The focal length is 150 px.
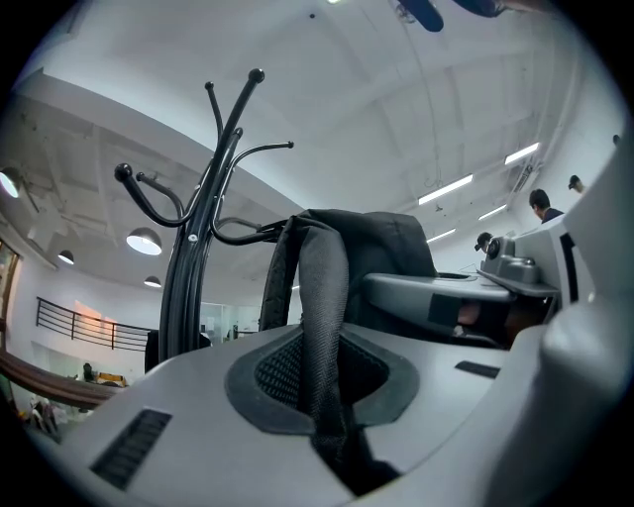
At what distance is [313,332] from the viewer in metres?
0.091

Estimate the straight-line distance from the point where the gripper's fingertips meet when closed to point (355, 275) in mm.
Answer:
46

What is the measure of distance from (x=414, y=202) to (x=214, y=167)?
418.8 cm

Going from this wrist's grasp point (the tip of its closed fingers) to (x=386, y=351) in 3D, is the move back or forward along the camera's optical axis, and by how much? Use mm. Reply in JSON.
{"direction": "back", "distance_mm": 48}

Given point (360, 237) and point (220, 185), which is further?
point (220, 185)

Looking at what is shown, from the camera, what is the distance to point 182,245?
0.160 metres

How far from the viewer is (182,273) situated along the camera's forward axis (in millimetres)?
146

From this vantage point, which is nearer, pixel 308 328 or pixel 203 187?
pixel 308 328

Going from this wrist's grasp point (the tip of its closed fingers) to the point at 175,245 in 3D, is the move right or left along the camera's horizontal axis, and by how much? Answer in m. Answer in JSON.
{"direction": "left", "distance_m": 0.202}

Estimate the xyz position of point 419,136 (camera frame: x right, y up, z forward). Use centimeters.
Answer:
(175.6, 194.4, 183.5)

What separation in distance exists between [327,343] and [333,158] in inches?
104.76

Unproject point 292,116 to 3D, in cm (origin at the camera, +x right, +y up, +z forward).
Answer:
(-29.1, 175.9, 154.1)

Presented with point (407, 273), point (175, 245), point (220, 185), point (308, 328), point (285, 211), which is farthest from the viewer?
point (285, 211)

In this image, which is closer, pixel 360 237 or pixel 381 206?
pixel 360 237

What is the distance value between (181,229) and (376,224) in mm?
251

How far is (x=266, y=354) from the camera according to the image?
0.062m

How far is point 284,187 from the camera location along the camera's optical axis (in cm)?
113.4

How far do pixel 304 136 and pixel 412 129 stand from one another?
174.8cm

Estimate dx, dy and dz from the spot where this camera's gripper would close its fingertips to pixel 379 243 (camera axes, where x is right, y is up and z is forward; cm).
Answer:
(5.0, 6.1, 1.7)

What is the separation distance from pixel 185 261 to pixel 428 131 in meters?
3.286

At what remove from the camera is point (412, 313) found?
0.106 meters

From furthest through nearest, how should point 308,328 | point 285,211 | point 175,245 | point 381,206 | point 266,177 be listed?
point 381,206 → point 285,211 → point 266,177 → point 175,245 → point 308,328

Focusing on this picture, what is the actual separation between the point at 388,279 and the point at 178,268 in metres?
0.234

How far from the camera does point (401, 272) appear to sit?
0.409 feet

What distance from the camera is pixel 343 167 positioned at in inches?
93.79

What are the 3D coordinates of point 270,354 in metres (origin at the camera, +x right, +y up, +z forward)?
(-0.022, -0.051, 0.064)

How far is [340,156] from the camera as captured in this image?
7.216ft
